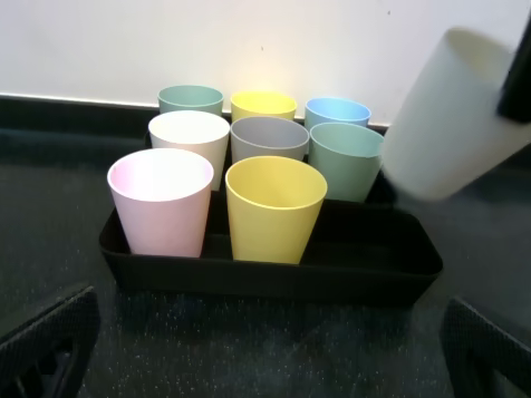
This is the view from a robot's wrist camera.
**Which way would a fan aimed from the pink cup at pixel x=158, y=177 at the yellow cup at pixel x=277, y=187 push the air, left or right as seen by the camera?**
Right.

**If you stood facing the lens, would the pink cup at pixel x=158, y=177 be on your right compared to the yellow cup at pixel x=277, y=187?**
Yes.

